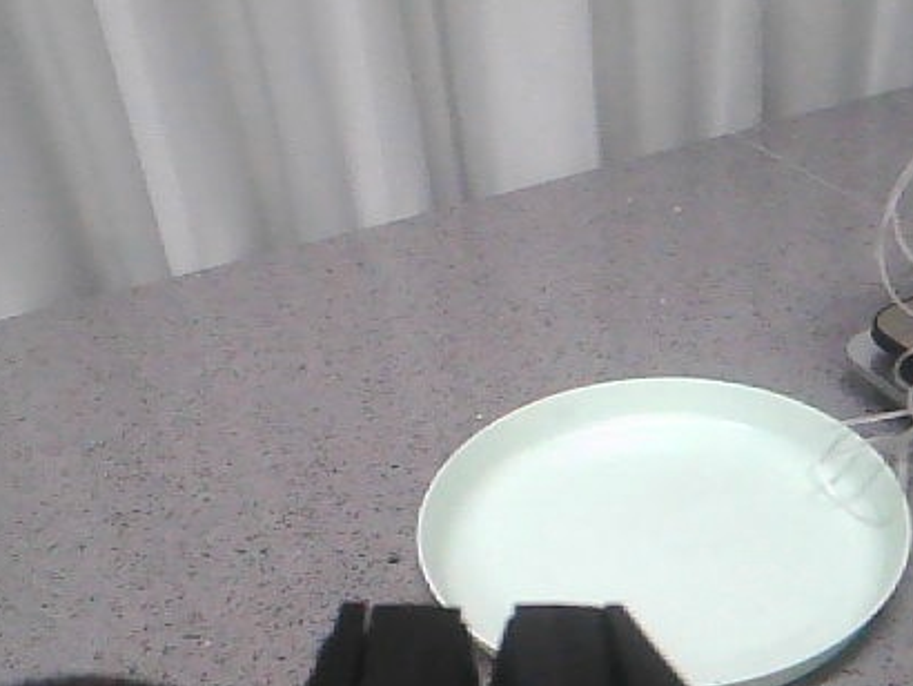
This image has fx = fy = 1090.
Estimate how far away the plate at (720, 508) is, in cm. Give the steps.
Physical size ≈ 18.3 cm
Edges: (438, 474), (895, 583)
Apparent size = √((895 − 438)² + (583 − 474)²) = 470 px
Depth = focal length × physical size ÷ apparent size = 1090 × 18.3 ÷ 470 = 42.4 cm
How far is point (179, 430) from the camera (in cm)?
54.6
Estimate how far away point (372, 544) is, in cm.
45.3
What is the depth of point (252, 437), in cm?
53.2
